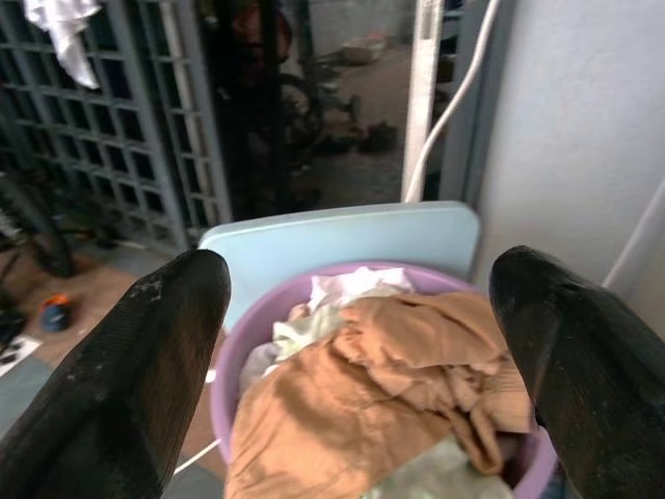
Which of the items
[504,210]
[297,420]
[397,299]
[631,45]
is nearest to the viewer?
[297,420]

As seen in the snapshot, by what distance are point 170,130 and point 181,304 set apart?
3.924ft

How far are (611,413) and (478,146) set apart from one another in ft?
2.69

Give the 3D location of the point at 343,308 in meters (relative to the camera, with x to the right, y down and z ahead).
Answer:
(0.007, 0.055, 0.397)

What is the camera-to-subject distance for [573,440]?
7.1 cm

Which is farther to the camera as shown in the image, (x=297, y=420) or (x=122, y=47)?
(x=122, y=47)

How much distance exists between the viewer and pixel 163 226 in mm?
1319

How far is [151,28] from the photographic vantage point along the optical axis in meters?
1.00

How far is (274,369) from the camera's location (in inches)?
14.67

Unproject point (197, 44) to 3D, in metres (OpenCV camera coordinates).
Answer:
(-0.320, -0.478, 0.960)

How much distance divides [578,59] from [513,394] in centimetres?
62.1

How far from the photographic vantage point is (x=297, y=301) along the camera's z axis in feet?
1.67

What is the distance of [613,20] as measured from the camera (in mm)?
656

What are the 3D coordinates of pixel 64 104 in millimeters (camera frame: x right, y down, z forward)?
(-827, -445, 1261)

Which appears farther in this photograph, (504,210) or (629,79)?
(504,210)

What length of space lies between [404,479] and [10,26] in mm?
1534

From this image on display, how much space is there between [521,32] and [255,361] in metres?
0.70

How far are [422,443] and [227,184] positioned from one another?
37.44 inches

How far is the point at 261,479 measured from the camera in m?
0.30

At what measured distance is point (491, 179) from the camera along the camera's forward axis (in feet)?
2.85

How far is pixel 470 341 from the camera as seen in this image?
0.36 m

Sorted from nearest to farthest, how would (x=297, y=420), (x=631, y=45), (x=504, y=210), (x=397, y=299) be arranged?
1. (x=297, y=420)
2. (x=397, y=299)
3. (x=631, y=45)
4. (x=504, y=210)

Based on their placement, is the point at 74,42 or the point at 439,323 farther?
the point at 74,42
